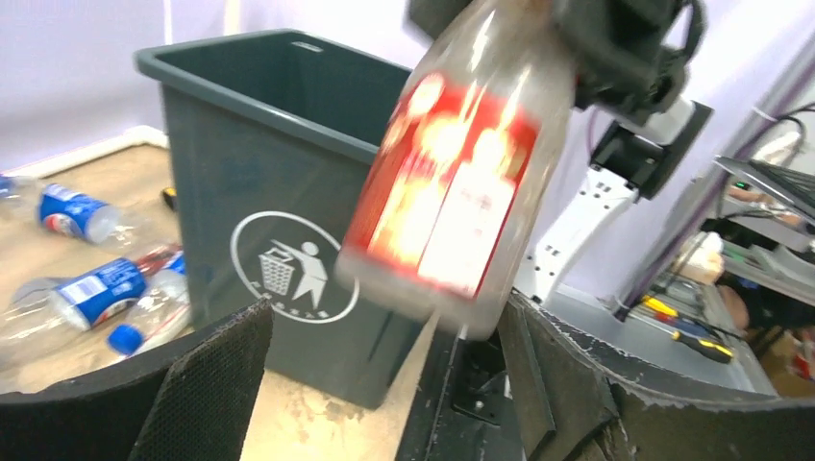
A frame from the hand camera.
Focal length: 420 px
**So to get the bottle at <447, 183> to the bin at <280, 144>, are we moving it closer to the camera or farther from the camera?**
farther

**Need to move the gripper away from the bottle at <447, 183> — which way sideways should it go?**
left

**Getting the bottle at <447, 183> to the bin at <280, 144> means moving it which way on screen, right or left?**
left

